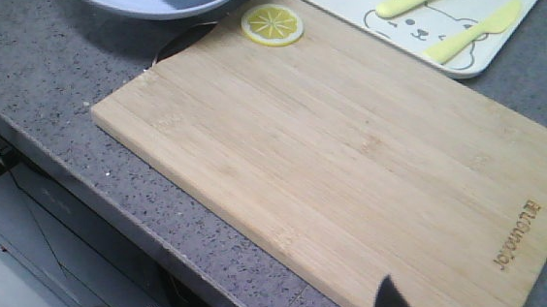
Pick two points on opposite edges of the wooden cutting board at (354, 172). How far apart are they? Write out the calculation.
True size ≈ 32.6 cm
Edge pixels: (153, 66), (539, 270)
Apparent size = √((539 − 153)² + (270 − 66)²) = 437 px
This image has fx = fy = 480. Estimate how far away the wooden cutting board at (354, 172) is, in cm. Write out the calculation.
Distance = focal length × true size ÷ apparent size = 480 × 32.6 ÷ 437 = 35.8 cm
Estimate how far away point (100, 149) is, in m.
0.374
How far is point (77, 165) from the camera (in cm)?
36.4
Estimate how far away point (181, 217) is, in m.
0.344
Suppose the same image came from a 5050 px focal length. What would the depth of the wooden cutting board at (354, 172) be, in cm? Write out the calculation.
Distance = focal length × true size ÷ apparent size = 5050 × 32.6 ÷ 437 = 376.7 cm
